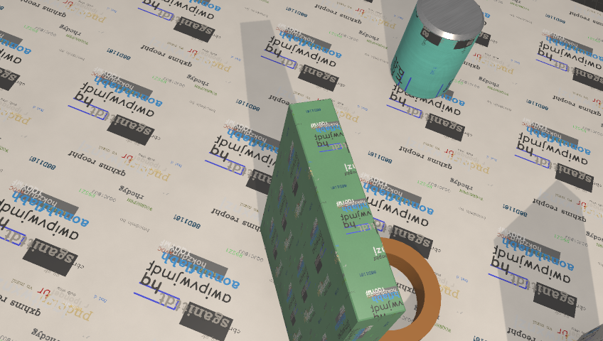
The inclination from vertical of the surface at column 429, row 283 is 90 deg.
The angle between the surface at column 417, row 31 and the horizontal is 90 deg.
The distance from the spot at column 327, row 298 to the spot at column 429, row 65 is 349 millimetres.
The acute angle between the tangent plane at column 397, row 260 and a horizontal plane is 89 deg.
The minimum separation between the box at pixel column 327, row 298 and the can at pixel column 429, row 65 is 220 millimetres.
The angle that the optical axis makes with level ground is 59 deg.
